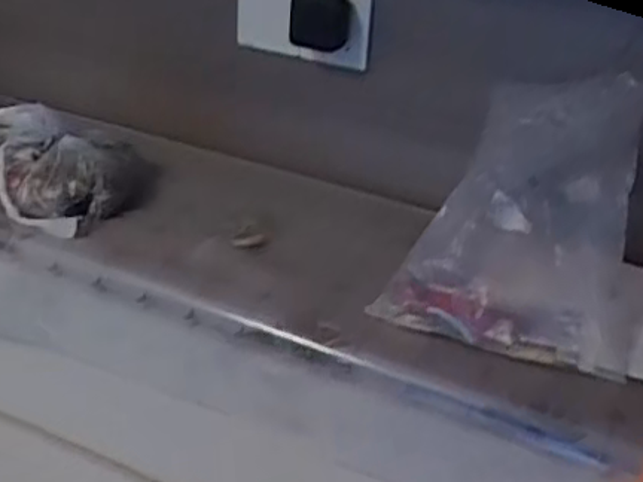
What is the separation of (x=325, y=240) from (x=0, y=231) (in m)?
0.358

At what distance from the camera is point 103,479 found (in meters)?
1.045

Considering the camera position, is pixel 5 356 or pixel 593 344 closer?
pixel 593 344

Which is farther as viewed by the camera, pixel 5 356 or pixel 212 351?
pixel 5 356

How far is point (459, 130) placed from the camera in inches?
42.33

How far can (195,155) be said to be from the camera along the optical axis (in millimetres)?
1104

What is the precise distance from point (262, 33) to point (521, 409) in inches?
22.13

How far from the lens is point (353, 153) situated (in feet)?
3.435

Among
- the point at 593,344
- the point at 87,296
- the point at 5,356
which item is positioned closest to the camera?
the point at 593,344

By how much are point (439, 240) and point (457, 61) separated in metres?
0.335

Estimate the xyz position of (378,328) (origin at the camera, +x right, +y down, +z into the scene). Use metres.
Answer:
(0.055, 0.084, 0.804)

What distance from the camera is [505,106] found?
2.962 feet

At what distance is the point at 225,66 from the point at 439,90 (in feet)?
0.909

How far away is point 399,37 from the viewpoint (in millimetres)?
997

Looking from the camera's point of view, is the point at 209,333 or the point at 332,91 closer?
the point at 209,333

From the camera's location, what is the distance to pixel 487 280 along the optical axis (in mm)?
783

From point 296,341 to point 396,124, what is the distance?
1.216 ft

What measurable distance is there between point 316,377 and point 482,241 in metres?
0.204

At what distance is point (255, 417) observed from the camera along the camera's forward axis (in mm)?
876

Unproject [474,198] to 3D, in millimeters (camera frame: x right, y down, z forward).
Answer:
(147, -41, 803)

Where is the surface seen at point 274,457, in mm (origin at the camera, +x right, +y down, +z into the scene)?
(-50, 233, 895)

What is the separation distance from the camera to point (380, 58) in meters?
0.997

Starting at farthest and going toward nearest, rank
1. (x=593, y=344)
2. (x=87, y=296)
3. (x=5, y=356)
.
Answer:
(x=5, y=356) > (x=87, y=296) > (x=593, y=344)
